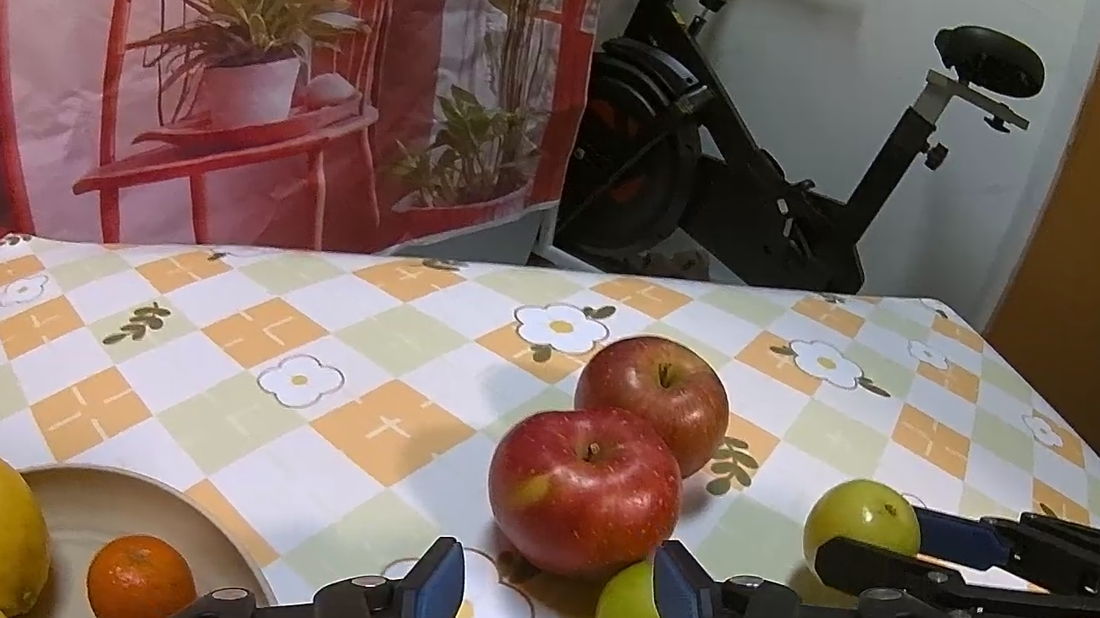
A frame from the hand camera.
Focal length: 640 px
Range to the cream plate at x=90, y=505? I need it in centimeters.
18.8 centimeters

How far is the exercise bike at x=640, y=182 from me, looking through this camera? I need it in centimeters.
128.4 centimeters

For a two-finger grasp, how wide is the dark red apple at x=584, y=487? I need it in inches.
2.5 inches

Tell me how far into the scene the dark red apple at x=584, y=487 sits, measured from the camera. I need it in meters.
0.199 meters

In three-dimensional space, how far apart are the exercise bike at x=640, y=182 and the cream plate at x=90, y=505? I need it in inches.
49.6 inches

